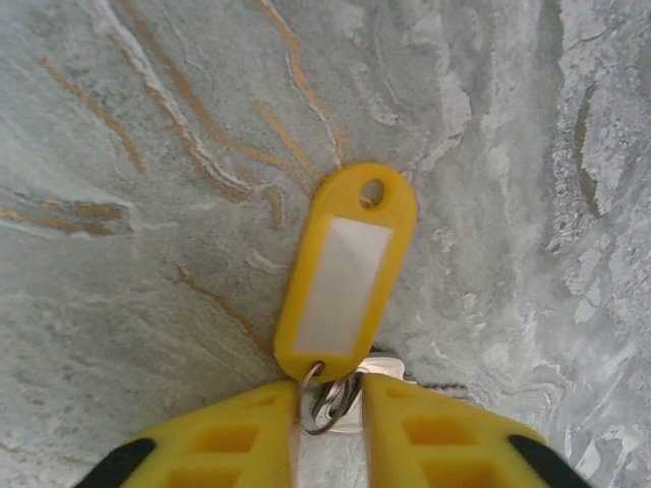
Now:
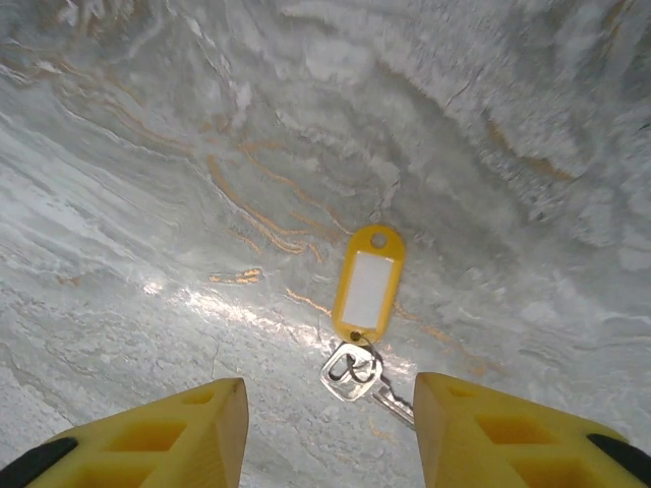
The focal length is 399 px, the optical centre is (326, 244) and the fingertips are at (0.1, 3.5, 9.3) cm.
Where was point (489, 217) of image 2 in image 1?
[519, 232]
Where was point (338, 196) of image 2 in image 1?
[364, 114]
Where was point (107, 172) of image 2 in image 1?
out of view
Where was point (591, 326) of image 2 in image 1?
[524, 372]
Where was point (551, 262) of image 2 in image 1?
[534, 302]
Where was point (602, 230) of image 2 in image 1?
[583, 277]
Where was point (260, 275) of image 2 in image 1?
[124, 222]
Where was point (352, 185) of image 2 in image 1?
[397, 105]
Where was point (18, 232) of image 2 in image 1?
out of view
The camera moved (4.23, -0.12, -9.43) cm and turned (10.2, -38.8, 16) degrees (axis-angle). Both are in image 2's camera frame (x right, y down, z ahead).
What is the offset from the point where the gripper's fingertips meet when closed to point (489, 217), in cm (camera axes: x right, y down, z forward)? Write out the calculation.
In image 1: (519, 232)
Lens distortion: small
Without the rotation = (519, 232) rotated by (-10.2, 38.8, -16) degrees = (1138, 156)
Disparity in x = 1138 - 489 = 649 px
Pixels from centre = 1138 - 326 = 812 px
Depth = (focal length * move right - pixels from centre * move ahead) / disparity = (399 * 4.23 - 812 * (-9.43)) / 649 = (1687.77 - (-7657.16)) / 649 = 9344.93 / 649 = 14.4 cm
Right of the camera = (x - centre x) * depth / focal length = (489 - 326) * 14.4 / 399 = 5.9 cm
Down from the camera = (y - centre y) * depth / focal length = (217 - 244) * 14.4 / 399 = -1.0 cm
From the fingertips = (right, down, depth) - fingertips = (5.9, -1.0, 14.4) - (0.1, 3.5, 9.3) = (5.8, -4.5, 5.1) cm
Is that point where the fingertips would close? no
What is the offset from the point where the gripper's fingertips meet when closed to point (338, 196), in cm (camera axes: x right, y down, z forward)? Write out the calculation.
In image 1: (364, 114)
Lens distortion: small
Without the rotation = (364, 114) rotated by (-10.2, 38.8, -16) degrees = (651, 110)
Disparity in x = 651 - 338 = 313 px
Pixels from centre = 651 - 326 = 325 px
Depth = (focal length * move right - pixels from centre * move ahead) / disparity = (399 * 4.23 - 325 * (-9.43)) / 313 = (1687.77 - (-3064.75)) / 313 = 4752.52 / 313 = 15.2 cm
Right of the camera = (x - centre x) * depth / focal length = (338 - 326) * 15.2 / 399 = 0.5 cm
Down from the camera = (y - centre y) * depth / focal length = (196 - 244) * 15.2 / 399 = -1.8 cm
From the fingertips = (right, down, depth) - fingertips = (0.5, -1.8, 15.2) - (0.1, 3.5, 9.3) = (0.4, -5.3, 5.9) cm
Is that point where the fingertips would close? no
